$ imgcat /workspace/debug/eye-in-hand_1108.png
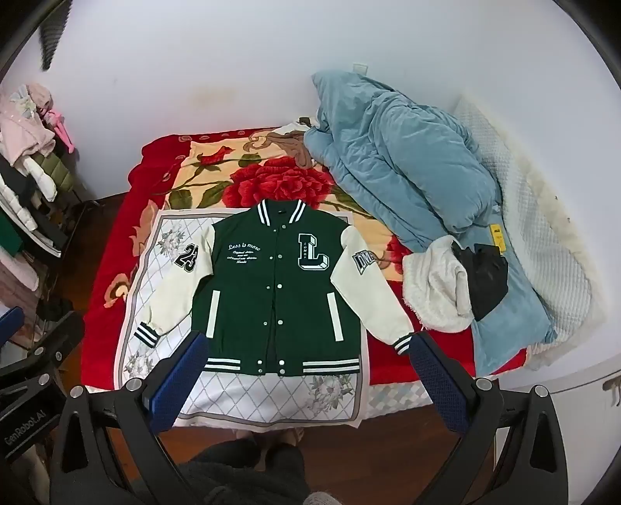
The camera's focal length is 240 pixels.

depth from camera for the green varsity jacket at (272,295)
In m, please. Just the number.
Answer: 0.806
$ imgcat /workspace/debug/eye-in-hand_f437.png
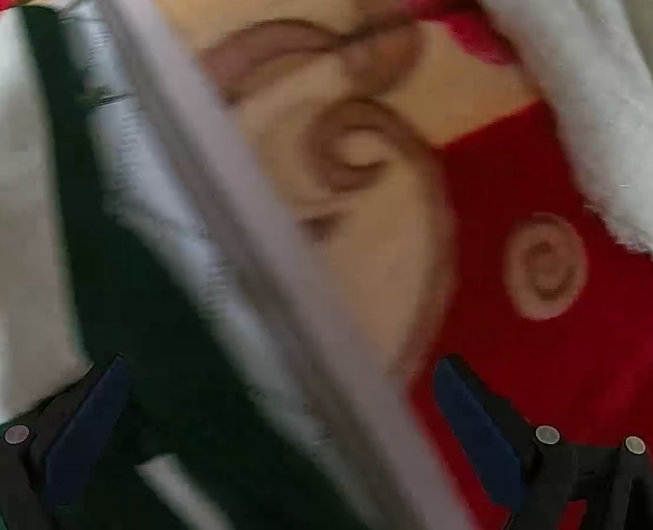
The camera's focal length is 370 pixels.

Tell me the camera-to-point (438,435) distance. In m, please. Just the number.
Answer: 0.188
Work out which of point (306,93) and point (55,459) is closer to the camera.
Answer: point (55,459)
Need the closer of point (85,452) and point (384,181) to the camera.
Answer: point (85,452)
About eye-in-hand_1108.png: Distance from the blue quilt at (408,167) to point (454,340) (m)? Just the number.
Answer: 0.724
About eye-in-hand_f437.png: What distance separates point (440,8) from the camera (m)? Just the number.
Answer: 0.197
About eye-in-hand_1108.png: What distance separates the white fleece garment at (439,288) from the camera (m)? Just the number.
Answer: 0.813
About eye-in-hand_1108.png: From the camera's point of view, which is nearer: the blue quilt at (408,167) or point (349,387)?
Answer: point (349,387)
